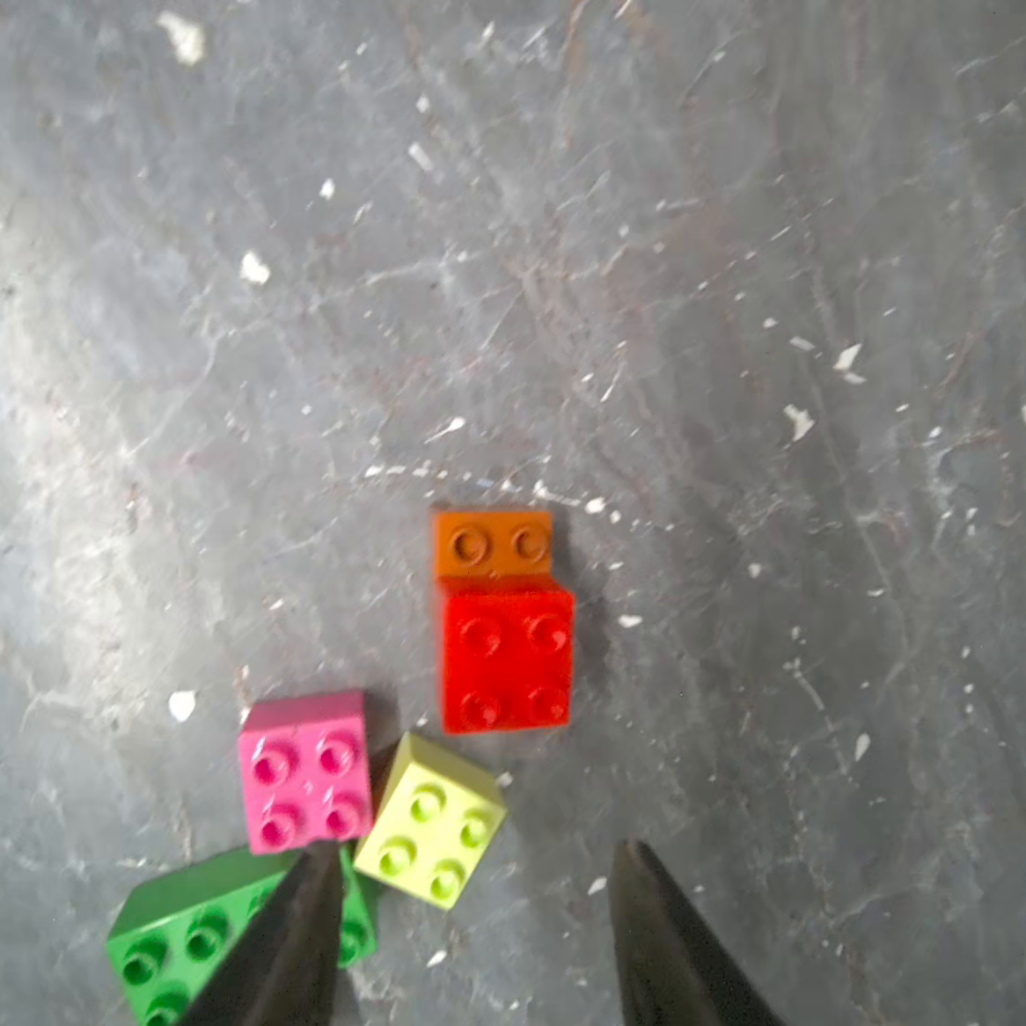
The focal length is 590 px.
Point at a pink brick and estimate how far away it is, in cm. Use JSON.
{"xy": [301, 738], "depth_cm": 15.5}
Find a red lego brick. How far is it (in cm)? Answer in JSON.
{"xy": [507, 621], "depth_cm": 14.1}
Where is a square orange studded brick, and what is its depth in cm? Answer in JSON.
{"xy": [489, 544], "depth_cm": 15.6}
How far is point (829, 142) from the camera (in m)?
0.179
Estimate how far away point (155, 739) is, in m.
0.167
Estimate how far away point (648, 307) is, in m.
0.176
